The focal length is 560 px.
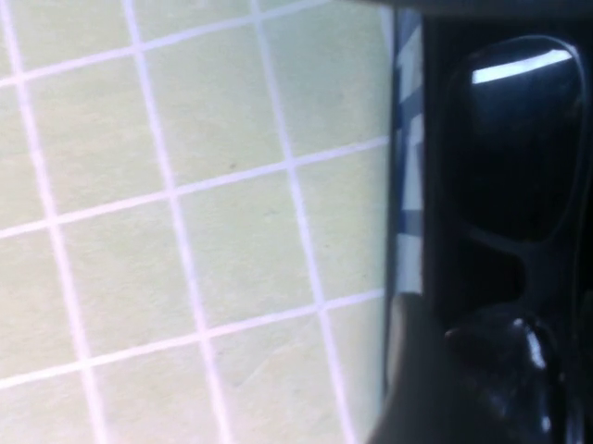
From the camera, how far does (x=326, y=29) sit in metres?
0.18

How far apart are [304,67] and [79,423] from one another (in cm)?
13.7

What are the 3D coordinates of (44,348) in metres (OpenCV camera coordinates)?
(-0.080, 0.039, 0.183)

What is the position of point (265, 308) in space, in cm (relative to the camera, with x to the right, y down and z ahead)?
(-0.8, 2.6, 18.1)

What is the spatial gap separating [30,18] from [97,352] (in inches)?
4.33

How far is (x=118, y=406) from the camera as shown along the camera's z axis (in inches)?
7.21

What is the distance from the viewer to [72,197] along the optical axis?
18.2cm

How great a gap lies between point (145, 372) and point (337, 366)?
6.2 cm

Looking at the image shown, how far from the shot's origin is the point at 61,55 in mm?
180

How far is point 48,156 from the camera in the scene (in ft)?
0.59

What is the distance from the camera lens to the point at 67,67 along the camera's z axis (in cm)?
18.0

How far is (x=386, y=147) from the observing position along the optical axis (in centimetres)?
17.9

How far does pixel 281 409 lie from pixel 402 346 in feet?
0.34

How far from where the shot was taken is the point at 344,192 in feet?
0.59

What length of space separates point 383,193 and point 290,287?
4.3 cm

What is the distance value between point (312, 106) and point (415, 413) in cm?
12.8

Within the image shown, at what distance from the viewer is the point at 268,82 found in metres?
0.18

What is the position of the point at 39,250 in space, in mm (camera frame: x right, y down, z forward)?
(-81, 7, 182)
